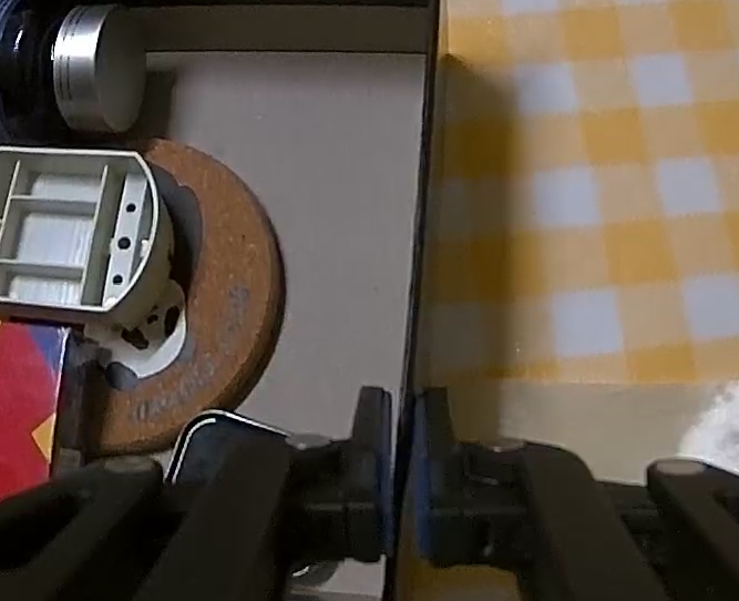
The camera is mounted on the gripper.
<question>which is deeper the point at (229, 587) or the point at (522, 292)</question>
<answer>The point at (522, 292) is the farther one.</answer>
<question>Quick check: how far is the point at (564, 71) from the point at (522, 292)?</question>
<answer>Looks like 7.4 cm.</answer>
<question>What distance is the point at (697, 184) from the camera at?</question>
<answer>About 23.3 cm.</answer>
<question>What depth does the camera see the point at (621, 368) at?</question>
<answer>Close to 21.8 cm.</answer>
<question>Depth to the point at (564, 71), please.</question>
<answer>It's about 24.8 cm away.</answer>
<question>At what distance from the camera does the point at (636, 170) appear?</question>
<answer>The depth is 23.6 cm.</answer>
